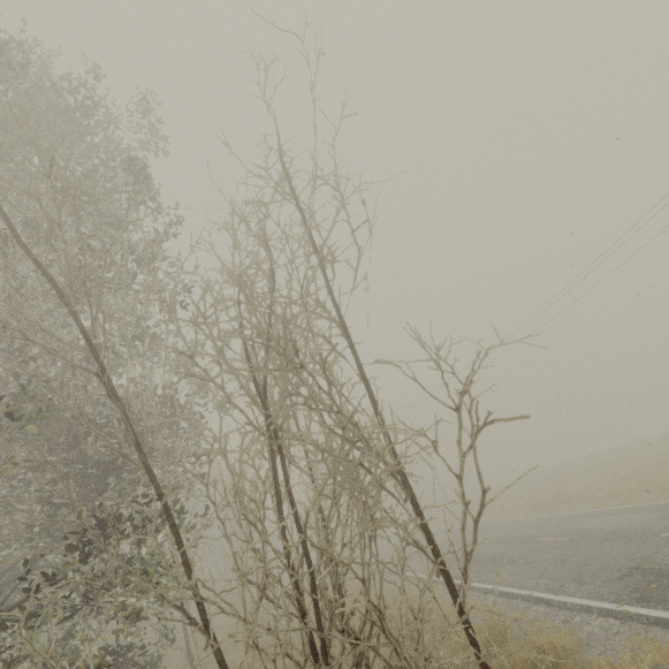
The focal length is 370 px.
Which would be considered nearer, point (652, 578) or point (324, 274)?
point (324, 274)

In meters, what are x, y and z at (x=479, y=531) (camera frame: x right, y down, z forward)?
(8.18, 11.19, 20.68)

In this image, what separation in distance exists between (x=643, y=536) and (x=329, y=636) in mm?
11738

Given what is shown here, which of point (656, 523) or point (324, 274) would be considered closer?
point (324, 274)

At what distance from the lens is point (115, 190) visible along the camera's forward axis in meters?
8.62

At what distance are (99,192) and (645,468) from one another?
26101 mm

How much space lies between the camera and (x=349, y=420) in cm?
484

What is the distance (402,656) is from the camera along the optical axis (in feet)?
10.7

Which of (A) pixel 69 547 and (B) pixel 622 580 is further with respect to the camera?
(B) pixel 622 580

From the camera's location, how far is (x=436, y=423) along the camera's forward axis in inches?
175

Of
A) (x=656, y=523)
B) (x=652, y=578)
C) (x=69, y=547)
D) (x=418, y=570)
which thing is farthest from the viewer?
(x=418, y=570)

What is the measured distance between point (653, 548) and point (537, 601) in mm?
3226

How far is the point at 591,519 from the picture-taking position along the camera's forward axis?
1431 cm

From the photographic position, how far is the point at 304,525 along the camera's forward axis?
488cm

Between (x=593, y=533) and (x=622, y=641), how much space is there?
6766mm

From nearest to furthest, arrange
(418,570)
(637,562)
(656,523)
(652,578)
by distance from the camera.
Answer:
(652,578), (637,562), (656,523), (418,570)

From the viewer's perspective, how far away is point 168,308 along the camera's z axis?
18.1 feet

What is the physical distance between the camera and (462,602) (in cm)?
411

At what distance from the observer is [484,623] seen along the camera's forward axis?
28.3ft

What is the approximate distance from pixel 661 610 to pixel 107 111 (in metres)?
16.4

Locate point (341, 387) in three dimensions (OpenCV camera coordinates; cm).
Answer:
(9, 75, 510)

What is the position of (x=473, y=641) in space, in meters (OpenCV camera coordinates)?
(1.52, 3.37, 3.94)
